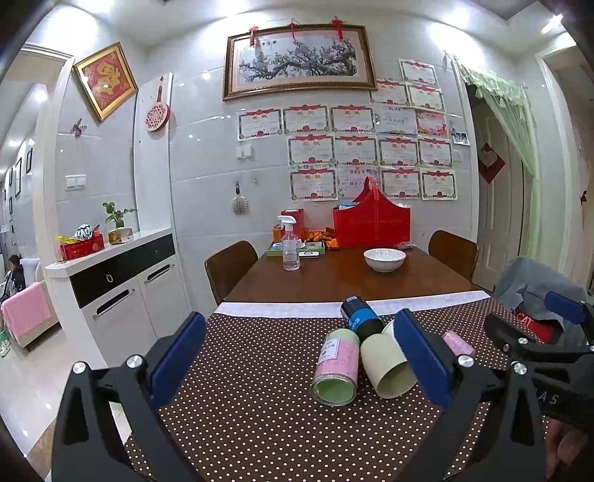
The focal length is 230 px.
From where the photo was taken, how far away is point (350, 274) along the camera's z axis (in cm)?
81.6

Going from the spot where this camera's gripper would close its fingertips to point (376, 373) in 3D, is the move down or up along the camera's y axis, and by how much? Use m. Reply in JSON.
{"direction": "down", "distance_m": 0.148}

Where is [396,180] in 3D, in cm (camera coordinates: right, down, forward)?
(58.7, -41.3, 124.8)

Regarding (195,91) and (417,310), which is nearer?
(417,310)

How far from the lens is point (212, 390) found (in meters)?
0.318

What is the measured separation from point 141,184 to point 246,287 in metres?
1.270

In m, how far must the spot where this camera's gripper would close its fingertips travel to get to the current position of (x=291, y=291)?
0.587

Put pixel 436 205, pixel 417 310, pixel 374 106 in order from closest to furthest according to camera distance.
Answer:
pixel 417 310, pixel 374 106, pixel 436 205

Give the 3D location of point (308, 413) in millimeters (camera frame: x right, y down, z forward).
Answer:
(15, 246, 277)

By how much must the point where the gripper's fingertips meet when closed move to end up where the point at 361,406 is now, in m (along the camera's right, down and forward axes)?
(0.096, 0.206, 0.148)

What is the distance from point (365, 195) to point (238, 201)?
754 mm

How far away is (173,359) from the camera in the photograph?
2.92 inches

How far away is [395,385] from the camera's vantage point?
0.980 feet

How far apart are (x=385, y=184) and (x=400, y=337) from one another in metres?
1.325

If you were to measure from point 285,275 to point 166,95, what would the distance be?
1531 mm

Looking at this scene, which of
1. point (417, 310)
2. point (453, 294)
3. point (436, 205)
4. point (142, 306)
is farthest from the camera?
point (436, 205)

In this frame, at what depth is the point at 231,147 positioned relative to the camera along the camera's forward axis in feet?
4.164

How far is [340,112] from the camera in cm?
117.2

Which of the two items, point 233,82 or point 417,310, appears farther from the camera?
point 233,82

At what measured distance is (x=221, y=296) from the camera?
2.691 feet

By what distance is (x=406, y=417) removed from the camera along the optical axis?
0.238 meters

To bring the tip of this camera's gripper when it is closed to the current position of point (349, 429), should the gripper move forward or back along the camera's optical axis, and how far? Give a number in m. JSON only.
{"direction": "forward", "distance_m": 0.110}

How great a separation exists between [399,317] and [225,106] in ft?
5.023

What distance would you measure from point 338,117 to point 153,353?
1.410 meters

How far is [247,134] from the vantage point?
1.244m

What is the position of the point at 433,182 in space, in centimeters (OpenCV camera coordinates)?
(85.6, -42.0, 122.6)

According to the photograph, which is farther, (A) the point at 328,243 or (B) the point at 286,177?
(B) the point at 286,177
